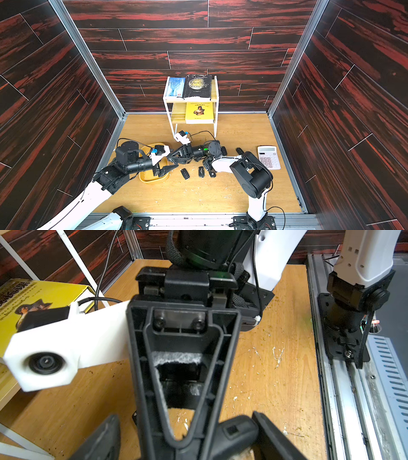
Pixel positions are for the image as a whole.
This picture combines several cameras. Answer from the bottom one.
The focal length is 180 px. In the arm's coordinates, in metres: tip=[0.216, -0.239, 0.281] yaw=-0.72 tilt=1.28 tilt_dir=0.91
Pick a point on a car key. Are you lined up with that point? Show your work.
Car key: pixel (232, 431)
Where the gripper would land if lowered vertically: (183, 421)
Gap right in the picture ≈ 0.025 m
Gap up in the picture ≈ -0.009 m
Picture right, in the arm's axes = (cos(yaw), sin(yaw)) = (cos(-0.72), sin(-0.72)) = (0.752, -0.659)
Picture up, in the arm's axes = (-sin(yaw), cos(yaw)) = (0.659, 0.752)
Move = gap right * picture right + gap up * picture up = 0.025 * (0.752, -0.659) + (-0.009) * (0.659, 0.752) = (0.013, -0.023) m
Goal = tip + move = (0.216, -0.239) + (0.013, -0.023) = (0.229, -0.262) m
Length of the move = sqrt(0.013^2 + (-0.023)^2) = 0.026 m
Lined up (within 0.02 m)? 0.026 >= 0.02, so no
